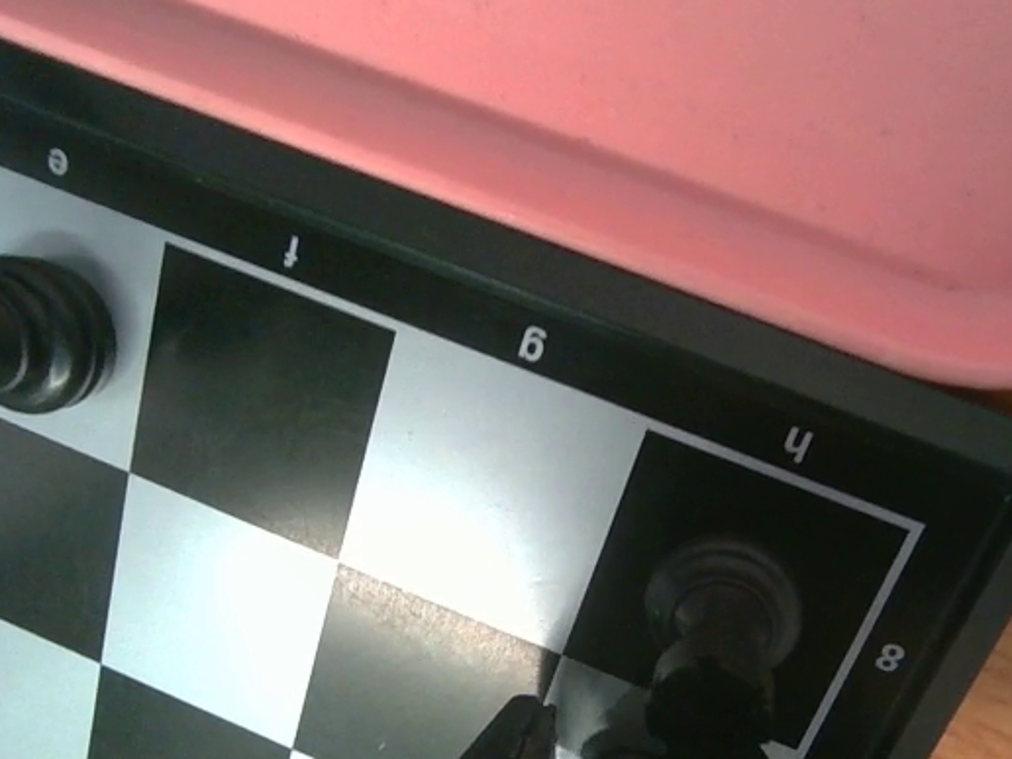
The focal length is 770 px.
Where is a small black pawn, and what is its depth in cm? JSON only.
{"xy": [50, 324], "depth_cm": 9.0}
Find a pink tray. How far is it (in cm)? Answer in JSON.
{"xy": [960, 191], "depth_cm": 8.8}
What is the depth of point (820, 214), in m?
0.091
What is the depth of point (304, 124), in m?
0.088
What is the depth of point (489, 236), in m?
0.086
